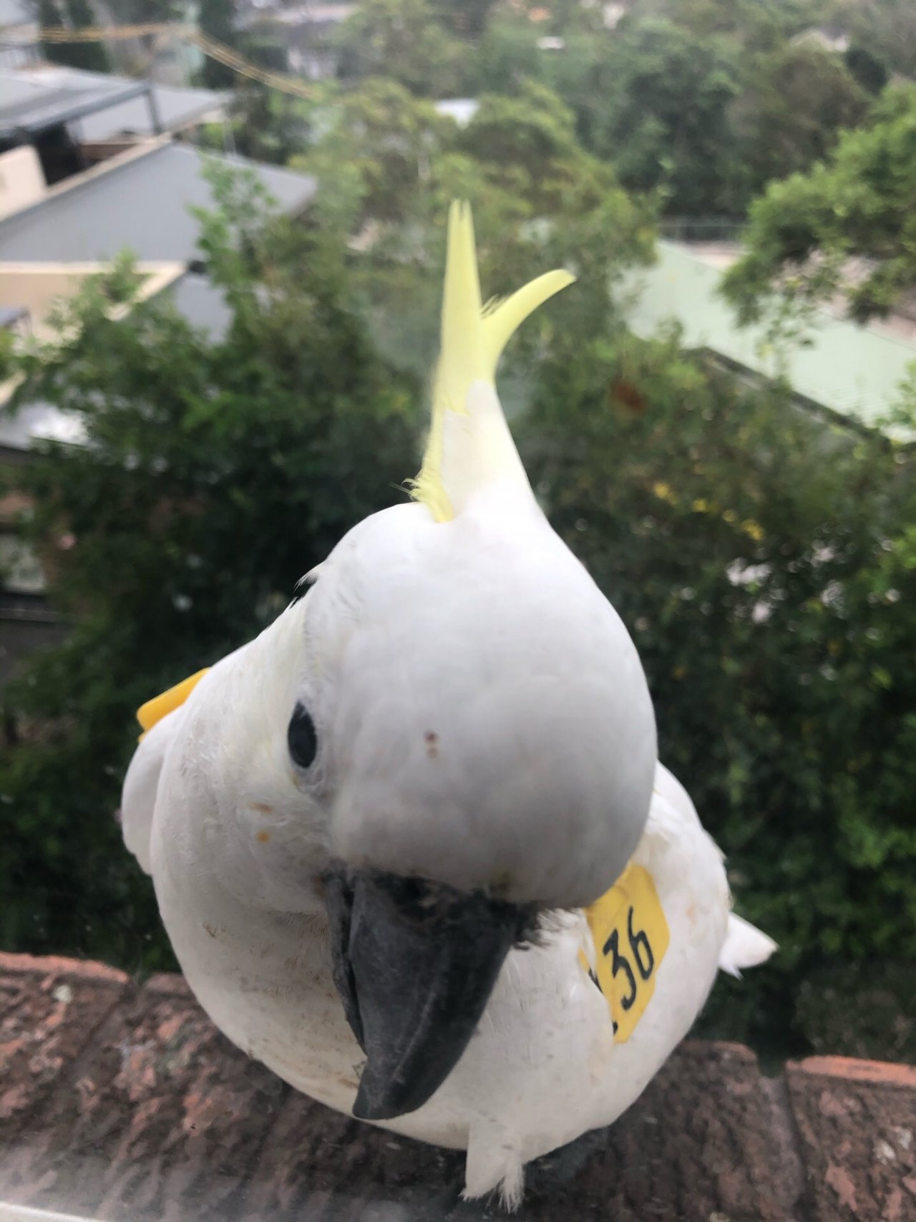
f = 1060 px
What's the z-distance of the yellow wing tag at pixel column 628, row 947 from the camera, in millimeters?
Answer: That's 338 mm.
